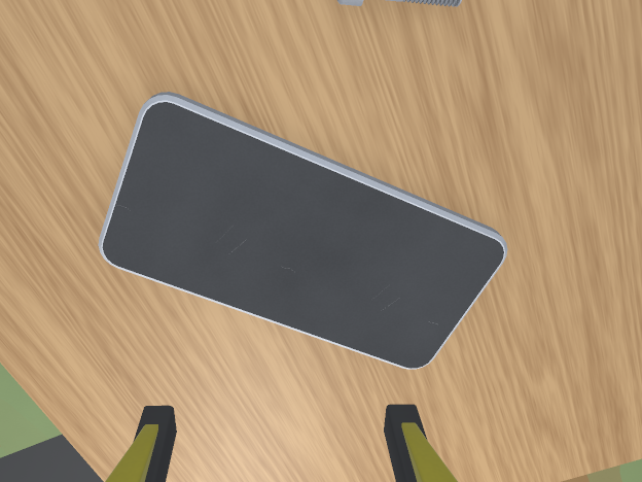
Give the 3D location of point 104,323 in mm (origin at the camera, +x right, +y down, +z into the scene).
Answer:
(-91, 35, 212)

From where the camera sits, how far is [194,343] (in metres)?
0.220

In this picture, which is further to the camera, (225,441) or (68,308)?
(225,441)

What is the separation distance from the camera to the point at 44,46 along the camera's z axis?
16.2cm

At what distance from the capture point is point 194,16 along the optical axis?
0.535 feet

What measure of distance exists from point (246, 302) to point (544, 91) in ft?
0.430

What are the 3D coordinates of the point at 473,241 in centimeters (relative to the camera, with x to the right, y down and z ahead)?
(5.7, 0.0, 20.0)

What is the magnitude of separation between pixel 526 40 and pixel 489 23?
14 millimetres

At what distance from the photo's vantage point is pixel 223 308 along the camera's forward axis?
8.41 inches

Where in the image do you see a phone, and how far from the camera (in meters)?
[292,235], 0.192 meters

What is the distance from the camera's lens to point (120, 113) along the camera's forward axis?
0.571 feet

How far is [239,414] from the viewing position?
0.241 m

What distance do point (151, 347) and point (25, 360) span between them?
2.22 inches

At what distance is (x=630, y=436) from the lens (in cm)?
26.8

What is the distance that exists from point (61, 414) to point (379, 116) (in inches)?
7.63

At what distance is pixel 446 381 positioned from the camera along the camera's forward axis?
0.242 metres
